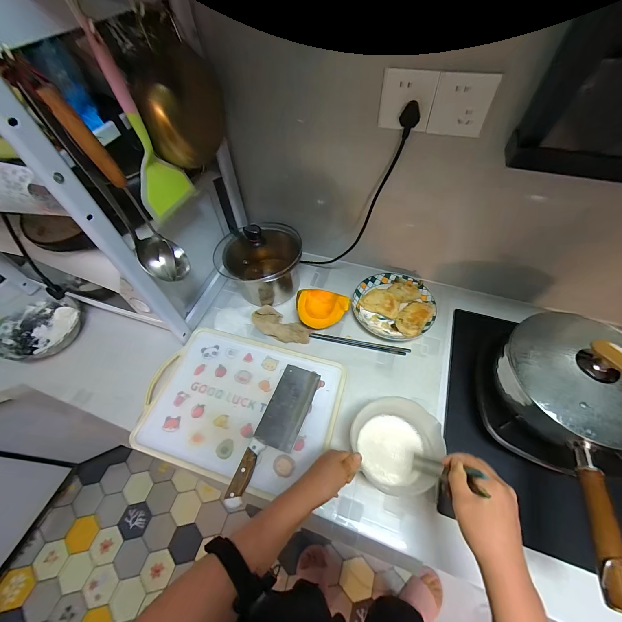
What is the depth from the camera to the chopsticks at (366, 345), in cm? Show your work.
Edge pixels: (310, 334), (409, 353)
Real size across the view: about 24.2 cm
Size in the image = sqrt((409 - 310)^2 + (353 - 334)^2) = 101 px
Focal length: about 290 px
Depth = focal length * real size / size in the image = 290 * 24.2 / 101 = 69.5 cm
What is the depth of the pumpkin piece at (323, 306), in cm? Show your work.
Edge pixels: (295, 306), (350, 306)
Real size across the view: about 13.4 cm
Size in the image = 350 - 295 = 55 px
Depth = focal length * real size / size in the image = 290 * 13.4 / 55 = 70.7 cm
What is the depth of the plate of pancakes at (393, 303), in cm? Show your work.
Edge pixels: (351, 307), (436, 307)
Real size across the view: about 21.3 cm
Size in the image = 436 - 351 = 85 px
Depth = focal length * real size / size in the image = 290 * 21.3 / 85 = 72.7 cm
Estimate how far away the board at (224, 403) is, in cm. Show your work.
Edge pixels: (151, 381), (329, 447)
Real size across the view: about 40.2 cm
Size in the image = sqrt((329 - 151)^2 + (447 - 381)^2) = 190 px
Depth = focal length * real size / size in the image = 290 * 40.2 / 190 = 61.4 cm
